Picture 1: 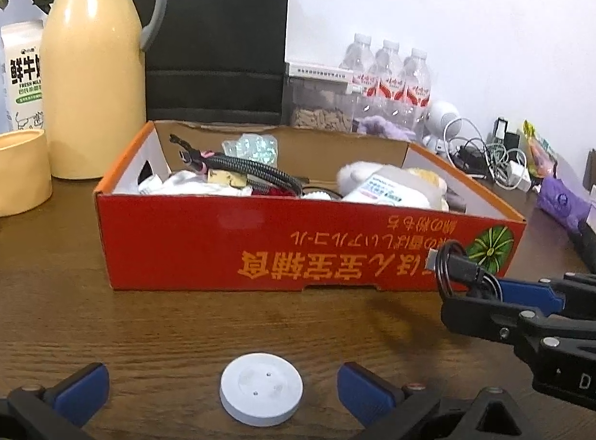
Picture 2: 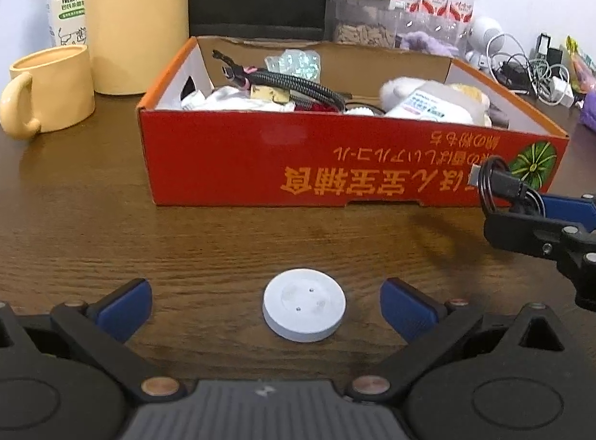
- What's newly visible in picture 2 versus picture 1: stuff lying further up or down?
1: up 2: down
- 2
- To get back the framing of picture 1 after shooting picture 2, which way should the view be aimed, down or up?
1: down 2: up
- 2
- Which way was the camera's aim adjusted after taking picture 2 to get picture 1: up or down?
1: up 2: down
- 1
